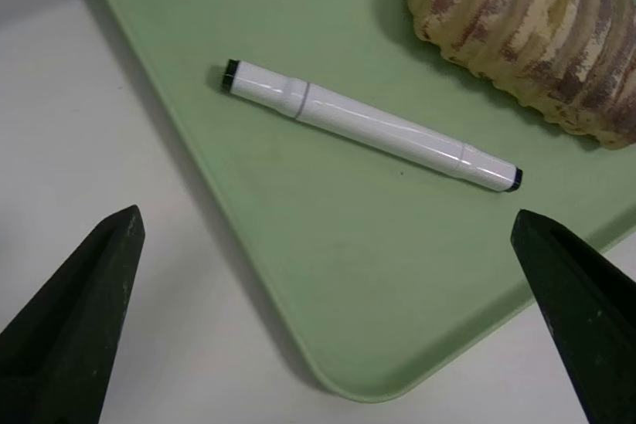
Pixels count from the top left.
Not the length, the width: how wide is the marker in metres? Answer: 0.017 m
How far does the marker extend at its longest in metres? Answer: 0.150 m
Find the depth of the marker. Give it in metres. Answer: 0.230 m
